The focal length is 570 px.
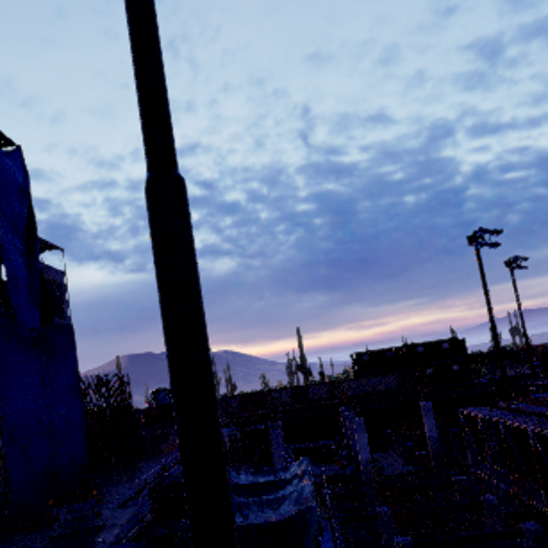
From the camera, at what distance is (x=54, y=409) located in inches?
940

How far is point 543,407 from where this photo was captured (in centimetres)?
3389

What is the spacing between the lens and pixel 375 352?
70.9m

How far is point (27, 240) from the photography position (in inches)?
939

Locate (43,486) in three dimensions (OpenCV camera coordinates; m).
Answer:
(-9.27, 8.55, 21.62)

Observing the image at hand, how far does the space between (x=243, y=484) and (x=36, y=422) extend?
12.6 meters

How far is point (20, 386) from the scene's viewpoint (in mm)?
21193

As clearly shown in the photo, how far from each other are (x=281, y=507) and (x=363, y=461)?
23.7 metres

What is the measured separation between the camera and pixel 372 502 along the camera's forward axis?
31954 mm

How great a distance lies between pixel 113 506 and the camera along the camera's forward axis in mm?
21340

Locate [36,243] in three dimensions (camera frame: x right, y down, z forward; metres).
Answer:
(-10.39, -1.26, 23.98)

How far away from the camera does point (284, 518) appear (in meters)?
9.60

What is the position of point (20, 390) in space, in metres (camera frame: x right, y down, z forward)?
(-9.93, 4.57, 21.16)

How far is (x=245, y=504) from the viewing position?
11.3m
